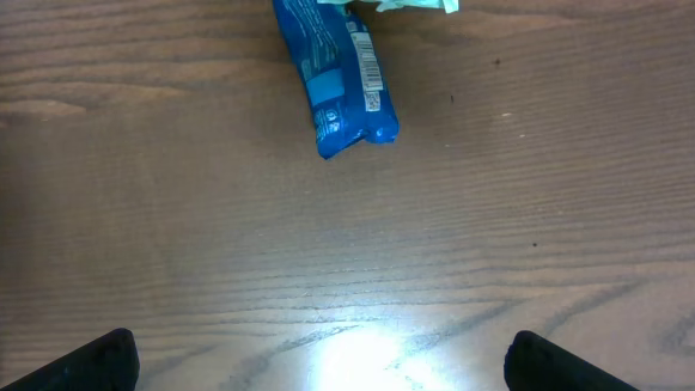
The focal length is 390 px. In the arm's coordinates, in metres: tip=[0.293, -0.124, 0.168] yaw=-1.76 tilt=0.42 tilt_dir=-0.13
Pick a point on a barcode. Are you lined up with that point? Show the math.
Barcode: pixel (361, 42)
Going straight down, the gripper lands at: (324, 255)
Offset right in the image: about 0.022 m
Offset up in the image: about 0.134 m
Image right, in the arm's axes = (cos(yaw), sin(yaw)) = (cos(-1.76), sin(-1.76)) = (-0.188, -0.982)
Image up, in the arm's axes = (-sin(yaw), cos(yaw)) = (0.982, -0.188)
Move = offset right * image right + offset up * image up = 0.022 * (-0.188, -0.982) + 0.134 * (0.982, -0.188) = (0.127, -0.047) m
New position = tip + move = (0.293, -0.124) + (0.127, -0.047) = (0.420, -0.171) m
Length of the move = sqrt(0.127^2 + (-0.047)^2) = 0.135 m
Lined up (within 0.02 m)? 0.135 >= 0.02, so no
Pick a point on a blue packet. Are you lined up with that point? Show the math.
Blue packet: pixel (328, 37)
Going straight down, the gripper lands at: (324, 255)
Offset right in the image: about 0.001 m
Offset up in the image: about 0.137 m
Image right, in the arm's axes = (cos(yaw), sin(yaw)) = (cos(-1.76), sin(-1.76)) = (-0.188, -0.982)
Image up, in the arm's axes = (-sin(yaw), cos(yaw)) = (0.982, -0.188)
Move = offset right * image right + offset up * image up = 0.001 * (-0.188, -0.982) + 0.137 * (0.982, -0.188) = (0.134, -0.027) m
New position = tip + move = (0.293, -0.124) + (0.134, -0.027) = (0.427, -0.151) m
Length of the move = sqrt(0.134^2 + (-0.027)^2) = 0.137 m
Lined up (within 0.02 m)? 0.137 >= 0.02, so no
